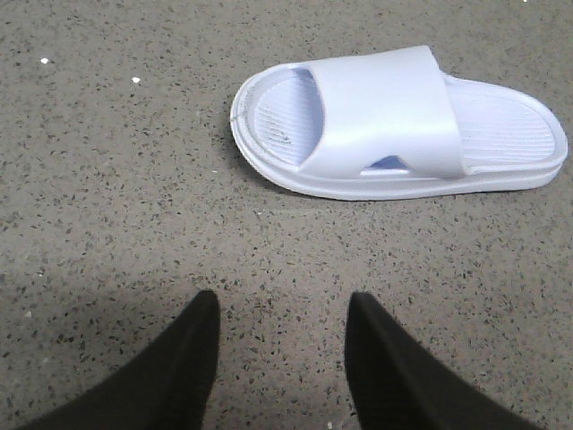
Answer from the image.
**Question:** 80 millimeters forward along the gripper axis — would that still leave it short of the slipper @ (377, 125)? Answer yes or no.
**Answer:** yes

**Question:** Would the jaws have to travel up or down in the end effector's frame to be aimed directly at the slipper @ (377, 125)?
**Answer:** up

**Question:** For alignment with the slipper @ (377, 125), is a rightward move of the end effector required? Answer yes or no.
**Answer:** yes

